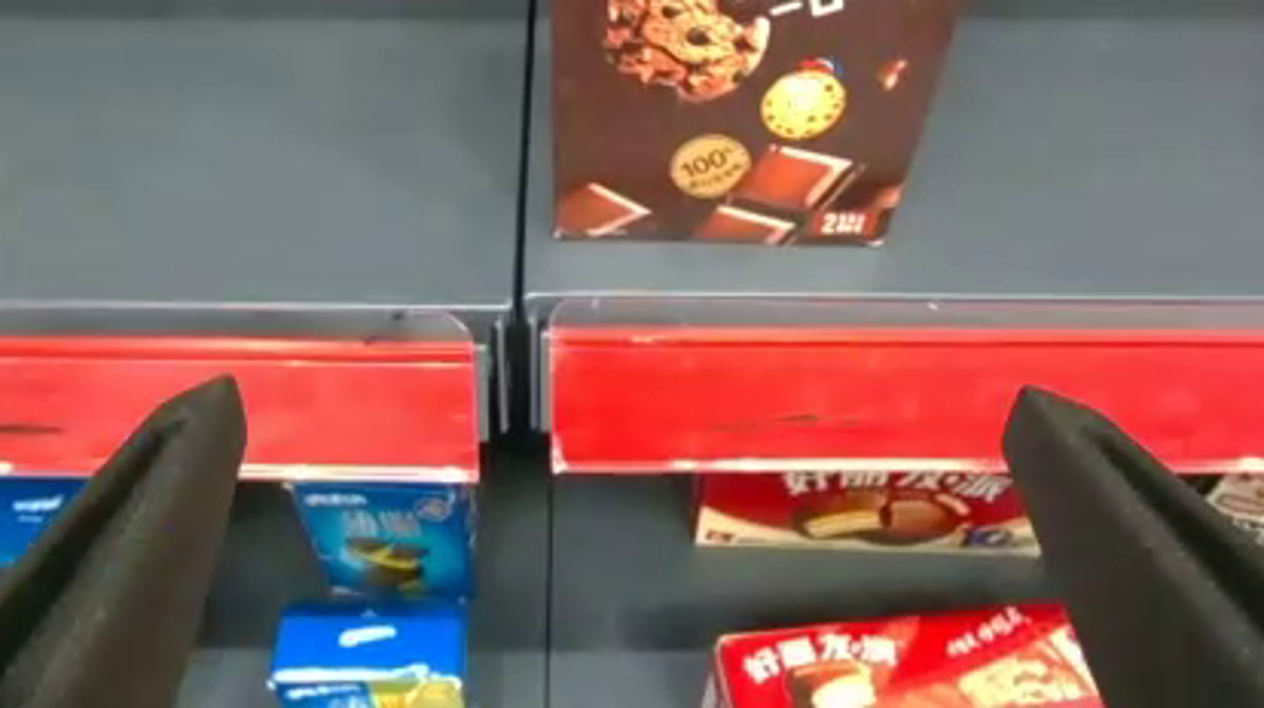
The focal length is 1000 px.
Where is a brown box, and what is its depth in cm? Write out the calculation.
Position in the image: (752, 7)
Opposite edges: (554, 70), (941, 70)
Apparent span = 941 - 554 = 387 px
Physical span: about 9.0 cm
Depth = focal length * physical span / apparent span = 1000 * 9.0 / 387 = 23.3 cm
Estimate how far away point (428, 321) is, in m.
0.27
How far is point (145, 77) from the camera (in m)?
0.33
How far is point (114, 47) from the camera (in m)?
0.34
